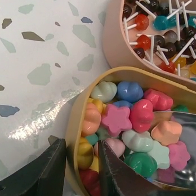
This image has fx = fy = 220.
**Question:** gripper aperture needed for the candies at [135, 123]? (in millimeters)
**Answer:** 19 mm

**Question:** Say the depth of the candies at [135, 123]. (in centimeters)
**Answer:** 16.1 cm

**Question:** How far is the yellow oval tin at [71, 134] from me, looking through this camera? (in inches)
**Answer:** 5.7 in

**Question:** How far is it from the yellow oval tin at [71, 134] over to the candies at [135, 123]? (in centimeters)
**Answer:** 4.9 cm

